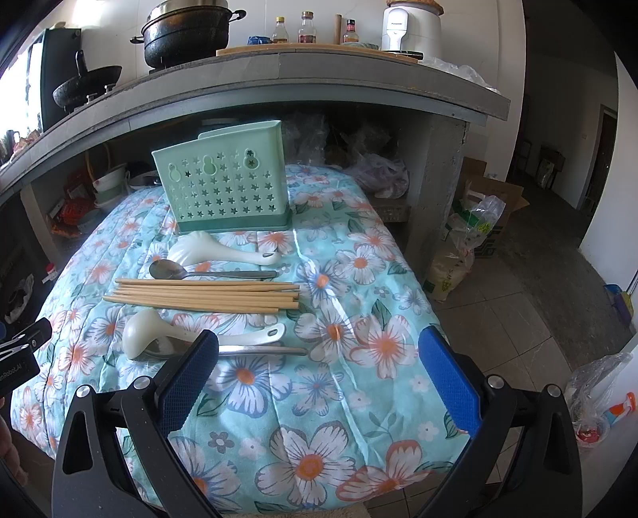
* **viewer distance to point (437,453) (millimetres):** 127
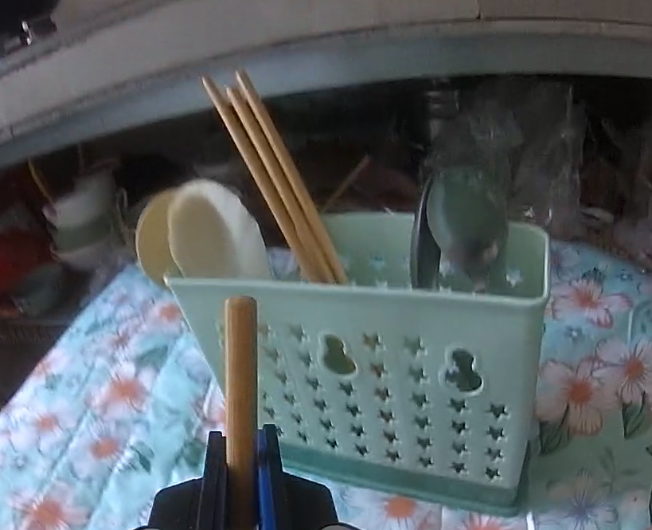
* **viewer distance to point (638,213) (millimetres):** 553
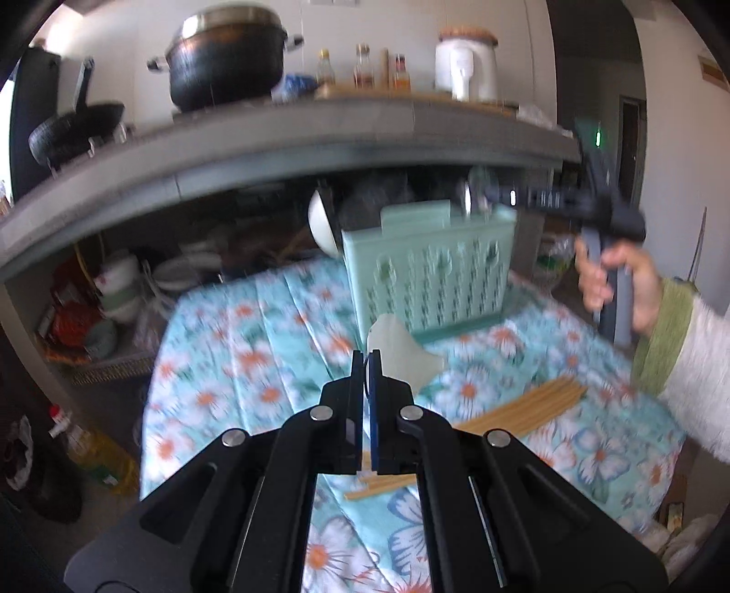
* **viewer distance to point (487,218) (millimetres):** 253
